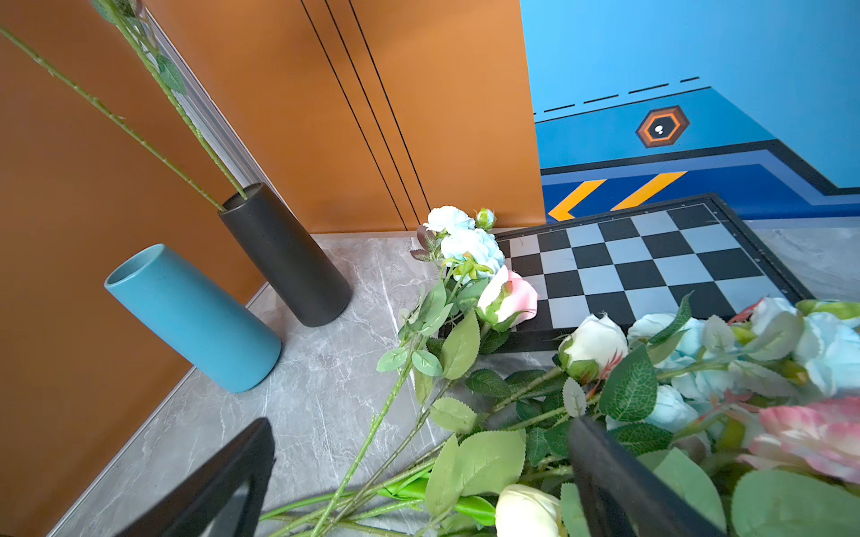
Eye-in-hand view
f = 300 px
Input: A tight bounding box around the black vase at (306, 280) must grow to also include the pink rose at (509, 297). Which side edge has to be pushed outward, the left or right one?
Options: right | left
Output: right
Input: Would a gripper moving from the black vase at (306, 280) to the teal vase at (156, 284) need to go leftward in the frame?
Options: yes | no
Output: yes
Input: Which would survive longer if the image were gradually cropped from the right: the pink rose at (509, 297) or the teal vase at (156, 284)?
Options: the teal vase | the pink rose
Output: the teal vase
